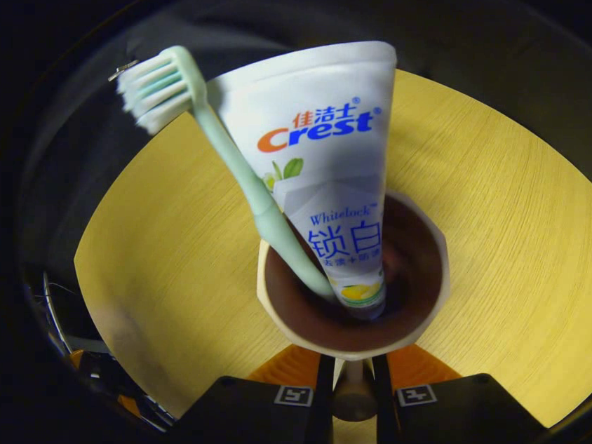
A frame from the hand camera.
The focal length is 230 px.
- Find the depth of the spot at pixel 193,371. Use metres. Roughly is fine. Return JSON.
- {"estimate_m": 0.18}
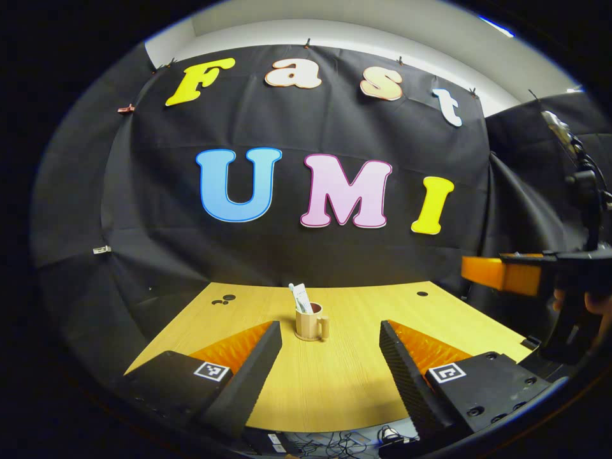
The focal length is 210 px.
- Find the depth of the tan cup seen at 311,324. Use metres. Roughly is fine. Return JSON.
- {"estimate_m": 0.50}
